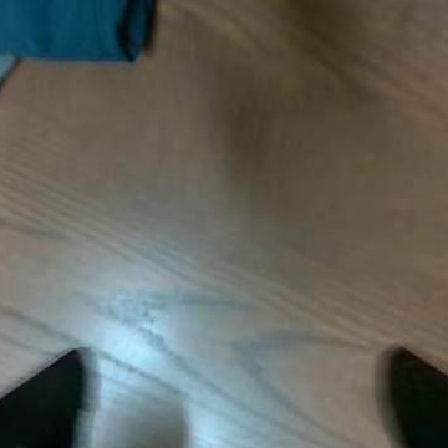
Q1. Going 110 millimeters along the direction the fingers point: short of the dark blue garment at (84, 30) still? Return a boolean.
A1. true

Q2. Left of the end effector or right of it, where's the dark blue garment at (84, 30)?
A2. left

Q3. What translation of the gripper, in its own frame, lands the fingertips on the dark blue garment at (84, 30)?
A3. left: 92 millimeters, then up: 71 millimeters, then forward: 197 millimeters

